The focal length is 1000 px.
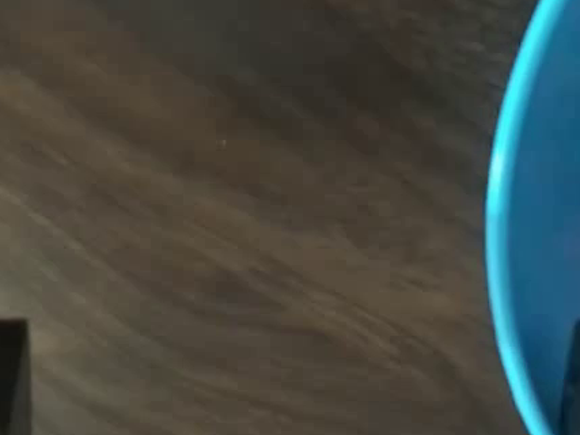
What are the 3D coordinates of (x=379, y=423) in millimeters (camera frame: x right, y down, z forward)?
(20, 49, 243)

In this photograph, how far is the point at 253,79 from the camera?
8.72 inches

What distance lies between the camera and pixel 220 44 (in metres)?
0.220

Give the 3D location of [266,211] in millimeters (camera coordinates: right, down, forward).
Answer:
(-6, -1, 230)

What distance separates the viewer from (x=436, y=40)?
21.5 centimetres

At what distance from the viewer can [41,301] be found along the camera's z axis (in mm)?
244

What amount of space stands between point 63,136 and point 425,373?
0.329 feet

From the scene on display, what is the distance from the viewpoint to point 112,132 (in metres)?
0.228

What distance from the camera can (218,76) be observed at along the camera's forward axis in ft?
0.729

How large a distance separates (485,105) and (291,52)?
0.042 m

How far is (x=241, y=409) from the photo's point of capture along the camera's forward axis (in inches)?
9.70

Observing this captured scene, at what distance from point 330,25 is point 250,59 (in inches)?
0.73

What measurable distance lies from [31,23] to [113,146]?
1.33 inches

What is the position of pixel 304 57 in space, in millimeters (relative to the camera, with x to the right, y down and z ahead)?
(3, -34, 219)

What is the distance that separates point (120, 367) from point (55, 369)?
1.8 centimetres

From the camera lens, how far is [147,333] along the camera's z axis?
243 mm

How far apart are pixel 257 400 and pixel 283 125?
0.069 meters

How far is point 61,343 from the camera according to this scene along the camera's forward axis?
0.809ft
